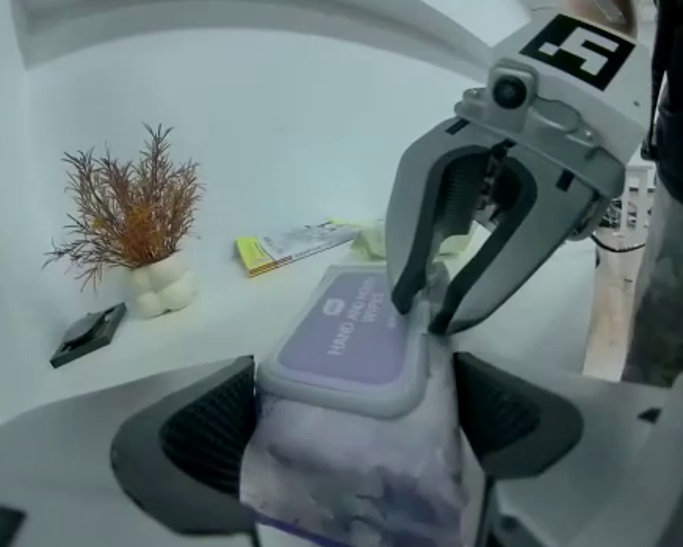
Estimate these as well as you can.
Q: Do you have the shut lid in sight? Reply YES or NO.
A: YES
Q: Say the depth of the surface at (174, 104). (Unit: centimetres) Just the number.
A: 38.0
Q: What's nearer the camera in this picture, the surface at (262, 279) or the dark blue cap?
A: not in the image
